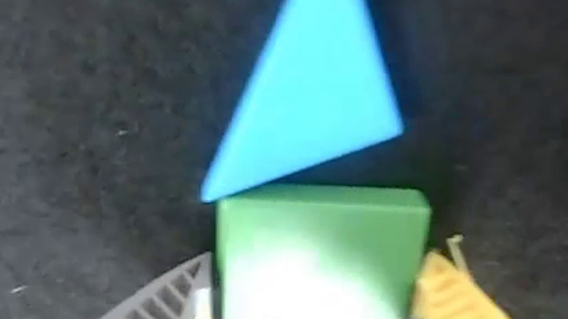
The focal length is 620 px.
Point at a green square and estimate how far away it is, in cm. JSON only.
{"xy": [320, 262], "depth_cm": 11.2}
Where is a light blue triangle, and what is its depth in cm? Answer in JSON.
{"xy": [317, 101], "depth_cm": 10.0}
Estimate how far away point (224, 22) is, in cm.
9.6
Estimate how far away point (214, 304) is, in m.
0.114
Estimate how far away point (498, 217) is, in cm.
11.1
